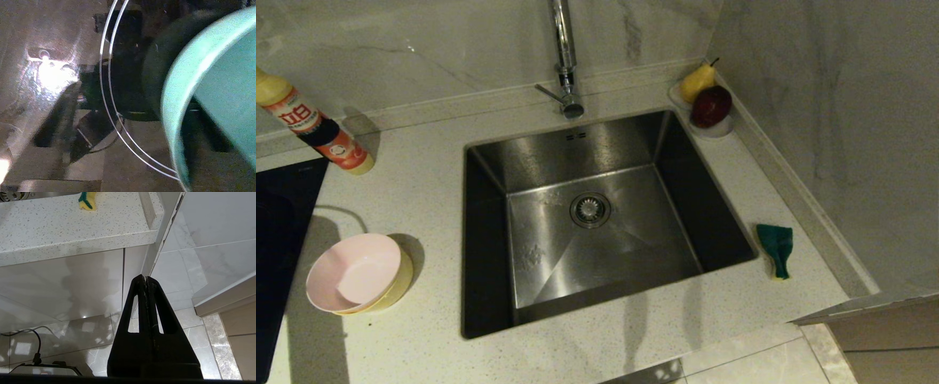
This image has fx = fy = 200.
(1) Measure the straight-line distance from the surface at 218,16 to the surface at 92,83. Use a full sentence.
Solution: The actual distance between the surface at 218,16 and the surface at 92,83 is close to 0.08 meters.
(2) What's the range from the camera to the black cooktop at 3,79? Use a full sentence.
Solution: The black cooktop at 3,79 sits 0.13 meters from the camera.
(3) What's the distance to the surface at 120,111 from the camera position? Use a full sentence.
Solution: From where the picture was taken, the surface at 120,111 is about 0.14 meters away.
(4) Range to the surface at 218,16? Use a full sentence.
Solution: The surface at 218,16 is at a depth of 0.12 meters.
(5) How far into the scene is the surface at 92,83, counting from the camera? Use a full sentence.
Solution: The range from the camera to the surface at 92,83 is 0.13 meters.
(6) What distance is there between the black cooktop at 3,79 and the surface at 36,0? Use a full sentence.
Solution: The direct distance between the black cooktop at 3,79 and the surface at 36,0 works out to 0.06 meters.
